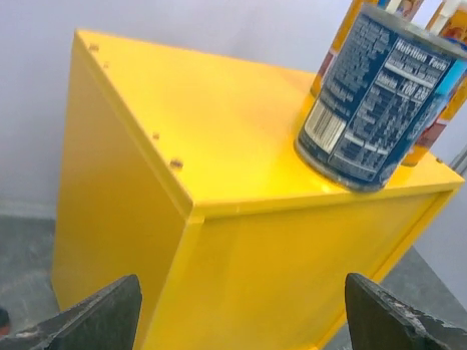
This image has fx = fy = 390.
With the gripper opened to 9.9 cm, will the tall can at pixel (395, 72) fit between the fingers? yes
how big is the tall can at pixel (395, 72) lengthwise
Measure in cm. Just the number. 11.0
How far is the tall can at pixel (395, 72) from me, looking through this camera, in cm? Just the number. 24.7
